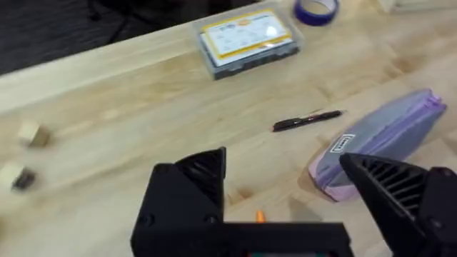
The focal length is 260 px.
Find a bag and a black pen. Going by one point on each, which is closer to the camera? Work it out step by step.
Bag: at (385, 139), depth ≈ 34.1 cm
Black pen: at (307, 119), depth ≈ 45.2 cm
Compare the depths: 34.1 < 45.2
Closer to the camera: bag
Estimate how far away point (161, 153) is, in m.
0.43
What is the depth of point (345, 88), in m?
0.48
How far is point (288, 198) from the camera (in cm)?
40.0
